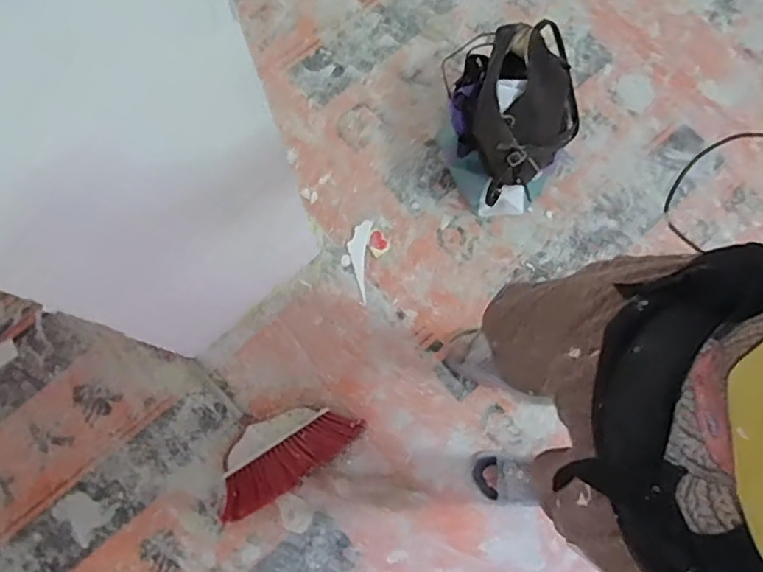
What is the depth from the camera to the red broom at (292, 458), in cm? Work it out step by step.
Edges: (222, 521), (362, 420)
Actual size across the line of sight ≈ 38.8 cm
Apparent size = √((362 − 222)² + (521 − 420)²) = 173 px
Focal length ≈ 580 px
Depth = focal length × actual size ÷ apparent size = 580 × 38.8 ÷ 173 = 130.1 cm
